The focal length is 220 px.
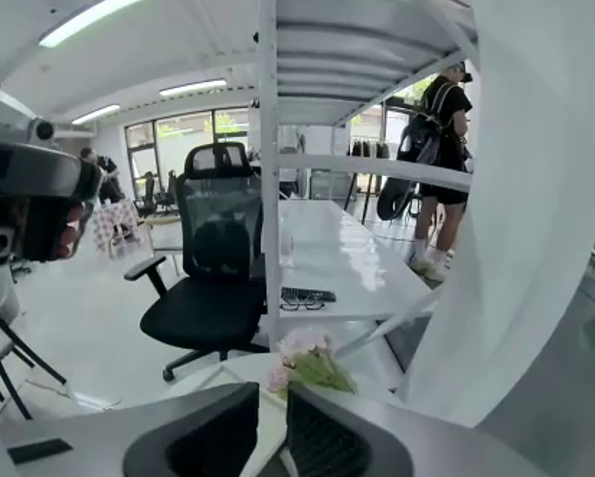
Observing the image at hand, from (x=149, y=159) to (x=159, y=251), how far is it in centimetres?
399.0

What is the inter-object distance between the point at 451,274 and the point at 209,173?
3.629 feet

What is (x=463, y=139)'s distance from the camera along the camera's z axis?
1286mm

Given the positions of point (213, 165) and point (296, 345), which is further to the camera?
point (213, 165)

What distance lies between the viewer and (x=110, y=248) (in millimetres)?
2547

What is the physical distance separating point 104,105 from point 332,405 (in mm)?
5538

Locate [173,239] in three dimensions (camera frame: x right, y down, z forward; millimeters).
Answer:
(-1114, -15, 1800)

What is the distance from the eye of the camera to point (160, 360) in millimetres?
1065

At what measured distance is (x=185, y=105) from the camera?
4.187 meters

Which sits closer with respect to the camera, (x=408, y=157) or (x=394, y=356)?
(x=394, y=356)

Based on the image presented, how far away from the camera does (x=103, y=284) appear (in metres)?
1.861

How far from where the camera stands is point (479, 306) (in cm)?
38.7

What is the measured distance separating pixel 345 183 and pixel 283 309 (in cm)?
396.0

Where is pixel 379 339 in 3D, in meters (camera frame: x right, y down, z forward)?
(0.461, 0.537, 1.077)

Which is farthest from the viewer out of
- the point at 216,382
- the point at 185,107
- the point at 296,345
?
the point at 185,107

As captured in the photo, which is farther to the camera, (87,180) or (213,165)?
(213,165)

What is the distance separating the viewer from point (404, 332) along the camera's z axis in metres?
0.976

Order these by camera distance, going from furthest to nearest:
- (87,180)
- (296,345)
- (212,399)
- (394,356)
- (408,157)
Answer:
(408,157) → (394,356) → (296,345) → (87,180) → (212,399)

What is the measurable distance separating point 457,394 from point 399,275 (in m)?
0.513

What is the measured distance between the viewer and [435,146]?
135.1 centimetres

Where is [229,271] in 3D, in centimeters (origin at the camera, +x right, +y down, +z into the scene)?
(-36.4, 17.3, 112.4)

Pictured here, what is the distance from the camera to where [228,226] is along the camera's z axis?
3.596 feet

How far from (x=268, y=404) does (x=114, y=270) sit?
2.973m
